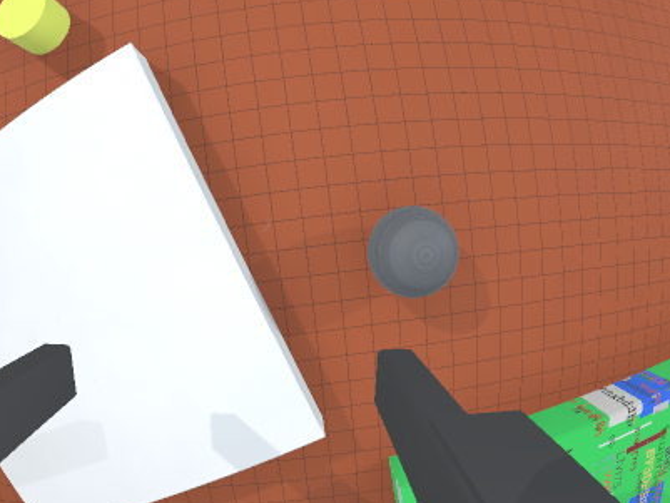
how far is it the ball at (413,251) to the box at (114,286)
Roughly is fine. Roughly 14 centimetres.
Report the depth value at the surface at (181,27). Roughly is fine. The camera is 21 centimetres from the surface at (181,27).
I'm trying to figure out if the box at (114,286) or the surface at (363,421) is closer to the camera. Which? The closer one is the box at (114,286).
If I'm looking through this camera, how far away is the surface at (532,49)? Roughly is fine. Close to 23 centimetres.
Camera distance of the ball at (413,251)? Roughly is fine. Roughly 19 centimetres.
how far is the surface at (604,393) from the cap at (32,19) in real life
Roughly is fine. Around 39 centimetres, point to point.
